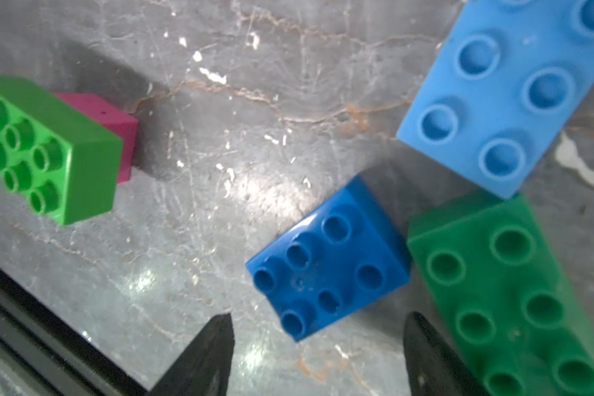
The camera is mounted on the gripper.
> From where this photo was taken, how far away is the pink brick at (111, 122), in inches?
5.0 inches
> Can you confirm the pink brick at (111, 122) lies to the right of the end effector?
No
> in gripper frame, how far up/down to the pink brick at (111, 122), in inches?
Up 1.8 inches
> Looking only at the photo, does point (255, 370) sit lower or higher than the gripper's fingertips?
Lower
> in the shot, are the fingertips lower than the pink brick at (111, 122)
Yes
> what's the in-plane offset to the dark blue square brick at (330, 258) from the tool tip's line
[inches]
Right 0.1 inches; up 0.8 inches
